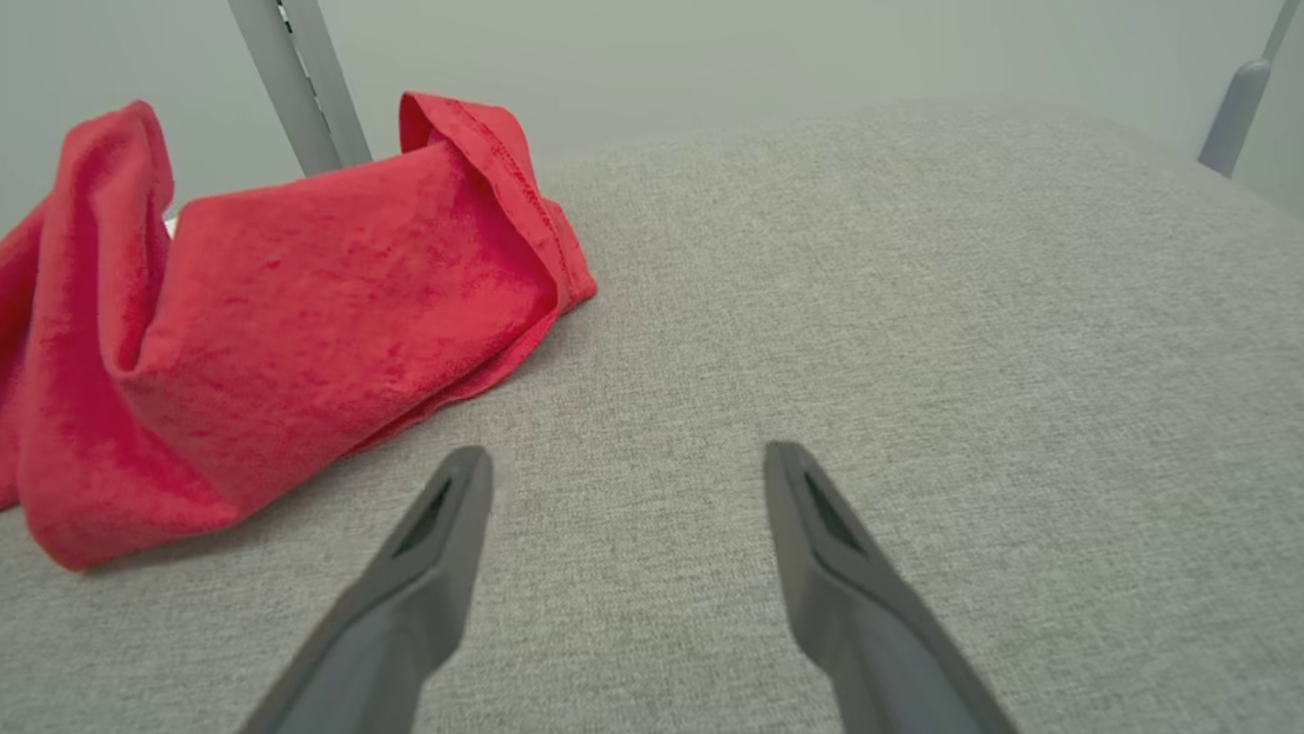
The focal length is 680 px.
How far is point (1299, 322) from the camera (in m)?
0.222
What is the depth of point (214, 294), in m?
0.180
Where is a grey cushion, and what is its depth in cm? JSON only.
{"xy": [1131, 407], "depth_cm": 19.9}
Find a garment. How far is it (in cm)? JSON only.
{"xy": [138, 373], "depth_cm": 16.3}
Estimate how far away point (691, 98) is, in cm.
68.0
